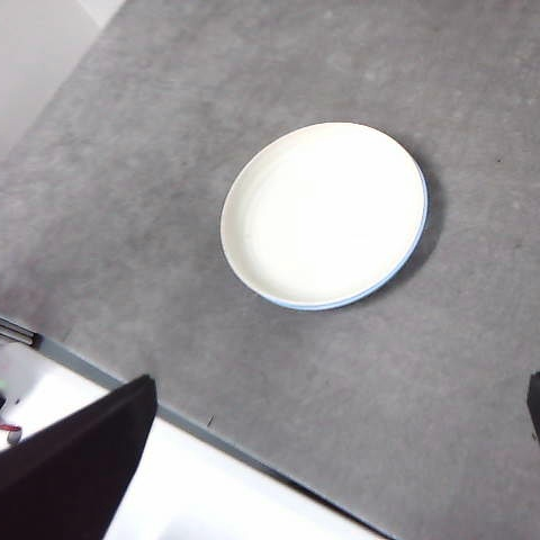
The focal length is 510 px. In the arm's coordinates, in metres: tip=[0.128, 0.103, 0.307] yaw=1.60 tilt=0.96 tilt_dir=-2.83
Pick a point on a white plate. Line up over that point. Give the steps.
White plate: at (324, 216)
Where the gripper would land: (495, 509)
Error right in the image ≈ -0.123 m
Error up in the image ≈ 0.264 m
Image right, in the arm's axes = (cos(yaw), sin(yaw)) = (cos(1.60), sin(1.60)) = (-0.029, 1.000)
Image up, in the arm's axes = (-sin(yaw), cos(yaw)) = (-1.000, -0.029)
Move = error right * image right + error up * image up = -0.123 * (-0.029, 1.000) + 0.264 * (-1.000, -0.029) = (-0.260, -0.131) m
Target = tip + move = (0.128, 0.103) + (-0.260, -0.131) = (-0.132, -0.028) m
Length of the move = sqrt((-0.260)^2 + (-0.131)^2) = 0.291 m
Already lined up (within 0.02 m)? 0.291 >= 0.02, so no
